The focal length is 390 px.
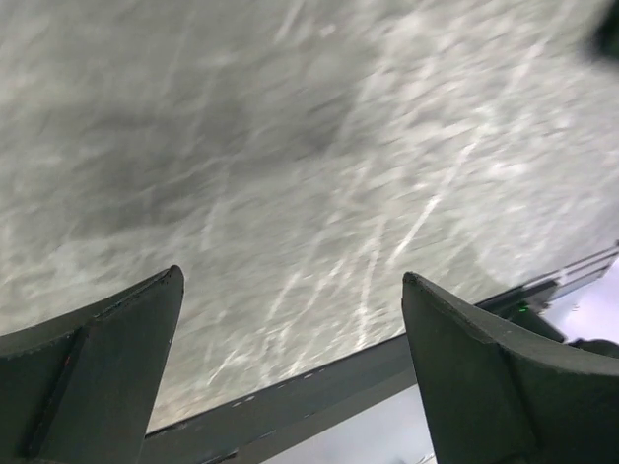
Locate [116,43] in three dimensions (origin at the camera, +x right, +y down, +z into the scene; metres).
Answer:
(-0.063, -0.062, 0.125)

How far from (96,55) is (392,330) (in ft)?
1.032

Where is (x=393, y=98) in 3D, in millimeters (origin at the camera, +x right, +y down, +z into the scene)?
(43, -69, 198)

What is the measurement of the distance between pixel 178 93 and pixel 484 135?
201 millimetres

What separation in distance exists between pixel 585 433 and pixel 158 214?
6.26 inches

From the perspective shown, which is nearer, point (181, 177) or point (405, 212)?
point (181, 177)

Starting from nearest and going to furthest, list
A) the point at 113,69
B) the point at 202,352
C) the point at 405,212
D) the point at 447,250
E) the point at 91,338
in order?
the point at 91,338
the point at 113,69
the point at 202,352
the point at 405,212
the point at 447,250

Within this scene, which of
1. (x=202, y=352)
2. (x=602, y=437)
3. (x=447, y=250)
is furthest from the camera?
(x=447, y=250)

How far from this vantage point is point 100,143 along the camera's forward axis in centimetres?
13.9

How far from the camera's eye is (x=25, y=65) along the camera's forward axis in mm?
116

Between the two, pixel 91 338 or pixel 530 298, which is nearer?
pixel 91 338

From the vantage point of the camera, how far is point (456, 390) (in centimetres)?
9.6

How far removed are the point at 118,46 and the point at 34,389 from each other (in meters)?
0.107

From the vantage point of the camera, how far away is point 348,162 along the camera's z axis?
20.7 cm

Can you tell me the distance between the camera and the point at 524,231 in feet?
1.255

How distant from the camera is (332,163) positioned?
202mm

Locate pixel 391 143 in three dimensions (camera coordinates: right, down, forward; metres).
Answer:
(0.046, -0.050, 0.217)

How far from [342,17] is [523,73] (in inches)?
5.72

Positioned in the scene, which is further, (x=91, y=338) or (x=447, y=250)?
(x=447, y=250)

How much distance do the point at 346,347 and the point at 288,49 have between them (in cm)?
24.9

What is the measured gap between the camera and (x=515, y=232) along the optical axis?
373mm

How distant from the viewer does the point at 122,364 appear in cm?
10.2

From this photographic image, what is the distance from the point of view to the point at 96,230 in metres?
0.158
